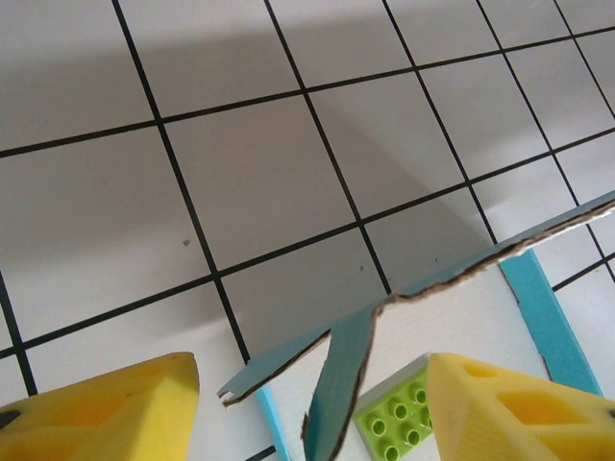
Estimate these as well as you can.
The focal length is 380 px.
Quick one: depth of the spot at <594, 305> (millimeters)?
approximately 299 millimeters

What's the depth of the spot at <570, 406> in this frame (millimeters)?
approximately 65 millimeters

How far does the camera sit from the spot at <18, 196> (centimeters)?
approximately 19.8 centimeters

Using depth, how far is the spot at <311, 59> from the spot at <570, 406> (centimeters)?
approximately 26.2 centimeters

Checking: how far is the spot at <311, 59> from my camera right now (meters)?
approximately 0.273 meters

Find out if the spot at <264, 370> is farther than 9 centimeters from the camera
yes

